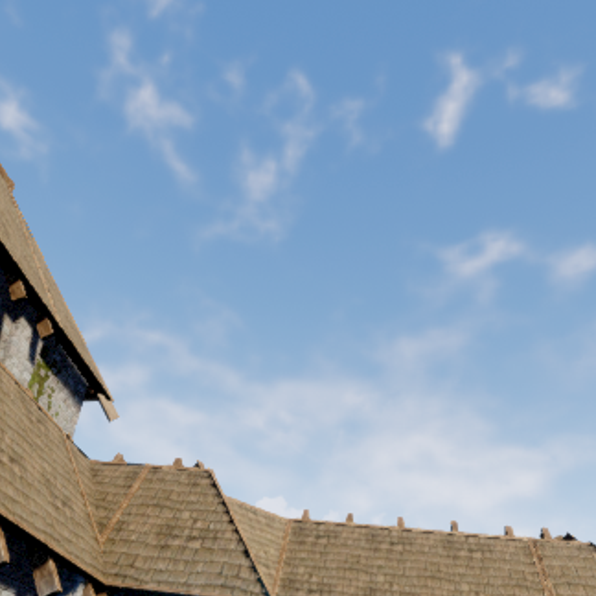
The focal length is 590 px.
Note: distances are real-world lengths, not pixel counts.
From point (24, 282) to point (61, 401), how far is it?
12.4ft

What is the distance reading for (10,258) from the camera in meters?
12.0

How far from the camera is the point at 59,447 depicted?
11132 mm

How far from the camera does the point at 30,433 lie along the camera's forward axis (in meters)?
9.60

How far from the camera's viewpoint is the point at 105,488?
12089mm

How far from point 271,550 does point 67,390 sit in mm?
6876

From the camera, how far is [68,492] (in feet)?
33.2

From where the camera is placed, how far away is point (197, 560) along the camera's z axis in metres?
9.98

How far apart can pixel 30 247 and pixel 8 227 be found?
6.72 ft

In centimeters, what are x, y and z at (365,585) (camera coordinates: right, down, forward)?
(152, 653, 1261)

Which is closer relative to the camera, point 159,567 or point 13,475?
point 13,475

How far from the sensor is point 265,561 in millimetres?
13012

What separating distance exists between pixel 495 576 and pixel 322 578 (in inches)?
153

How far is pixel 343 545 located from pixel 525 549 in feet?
14.0

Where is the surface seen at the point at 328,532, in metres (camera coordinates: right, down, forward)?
(0.76, 6.02, 14.38)

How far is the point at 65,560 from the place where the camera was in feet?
26.3

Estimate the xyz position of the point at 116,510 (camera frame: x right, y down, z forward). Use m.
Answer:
(-3.77, 4.41, 11.30)

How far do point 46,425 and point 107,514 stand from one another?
2.21 meters

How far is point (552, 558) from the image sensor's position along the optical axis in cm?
1355
